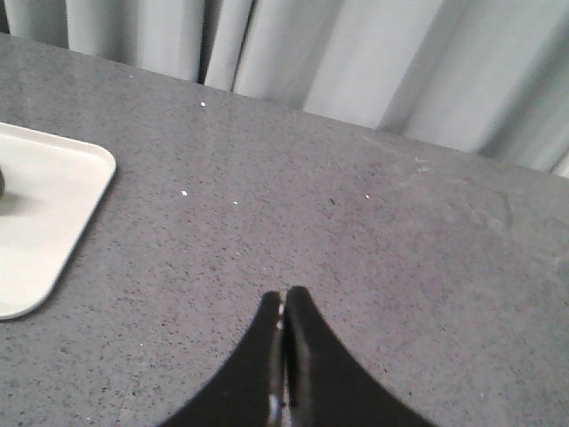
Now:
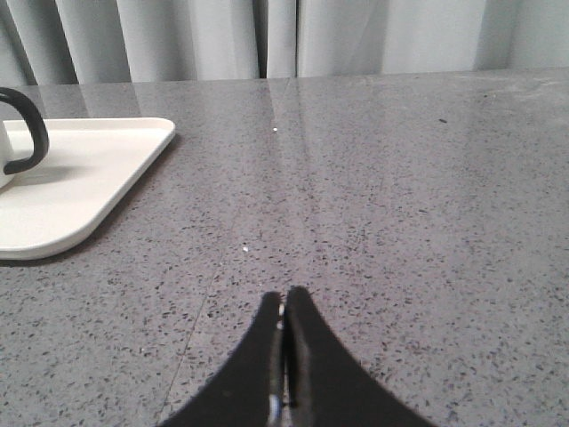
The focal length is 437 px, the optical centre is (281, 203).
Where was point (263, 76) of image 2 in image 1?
[202, 79]
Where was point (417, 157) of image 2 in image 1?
[302, 244]
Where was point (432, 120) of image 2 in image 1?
[325, 198]
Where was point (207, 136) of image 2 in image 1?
[144, 172]
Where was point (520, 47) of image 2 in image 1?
[417, 118]
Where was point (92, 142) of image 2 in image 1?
[36, 158]
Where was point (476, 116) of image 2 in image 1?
[357, 201]
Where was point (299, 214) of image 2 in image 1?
[206, 297]
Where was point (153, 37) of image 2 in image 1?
[101, 15]
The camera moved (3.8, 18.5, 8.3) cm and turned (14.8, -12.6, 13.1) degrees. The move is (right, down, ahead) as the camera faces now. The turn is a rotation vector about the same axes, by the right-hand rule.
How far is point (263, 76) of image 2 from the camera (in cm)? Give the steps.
Same point in image 1: (202, 79)
Lens distortion: small
Without the rotation = (202, 79) rotated by (-14.8, 12.6, -13.1) degrees = (288, 205)
Shift in y = 205 − 76 = 129 px
Pixels from centre = 205 − 203 = 2 px
Depth = (focal length × move down − pixels from centre × move ahead) / shift = (437 × 18.5 − 2 × 8.3) / 129 = (8084.5 − 16.6) / 129 = 8067.9 / 129 = 62.5 cm
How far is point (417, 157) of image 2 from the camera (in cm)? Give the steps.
Same point in image 1: (302, 244)
Lens distortion: small
Without the rotation = (302, 244) rotated by (-14.8, 12.6, -13.1) degrees = (429, 349)
Shift in y = 349 − 157 = 192 px
Pixels from centre = 349 − 203 = 146 px
Depth = (focal length × move down − pixels from centre × move ahead) / shift = (437 × 18.5 − 146 × 8.3) / 192 = (8084.5 − 1211.8) / 192 = 6872.7 / 192 = 35.8 cm
